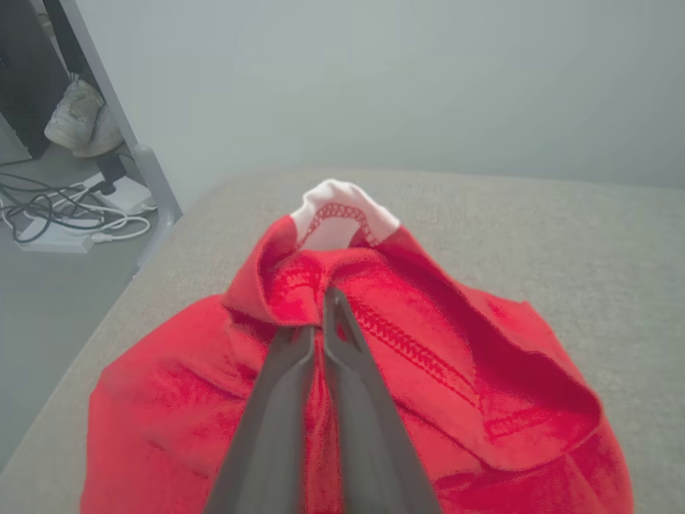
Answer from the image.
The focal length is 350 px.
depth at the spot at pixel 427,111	52.2cm
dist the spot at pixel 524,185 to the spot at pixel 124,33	56.7cm
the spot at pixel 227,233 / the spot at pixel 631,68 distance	53.3cm
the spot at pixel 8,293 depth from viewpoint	74.1cm
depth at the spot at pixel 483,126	52.6cm
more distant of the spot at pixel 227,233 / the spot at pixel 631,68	The spot at pixel 631,68
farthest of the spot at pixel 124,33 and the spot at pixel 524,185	The spot at pixel 124,33
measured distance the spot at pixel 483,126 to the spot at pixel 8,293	103.4cm
